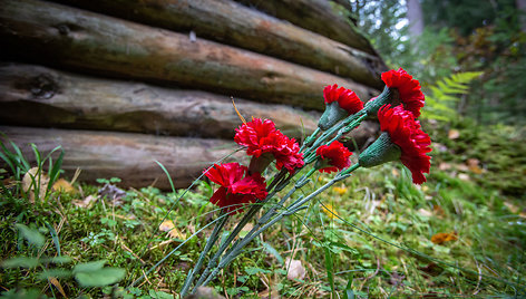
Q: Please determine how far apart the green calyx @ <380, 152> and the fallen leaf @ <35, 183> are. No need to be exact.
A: 392 mm
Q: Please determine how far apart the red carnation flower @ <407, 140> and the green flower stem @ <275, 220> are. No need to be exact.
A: 116 mm
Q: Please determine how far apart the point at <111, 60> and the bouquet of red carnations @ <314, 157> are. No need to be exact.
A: 449 mm
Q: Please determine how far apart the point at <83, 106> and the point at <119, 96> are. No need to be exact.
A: 61 mm
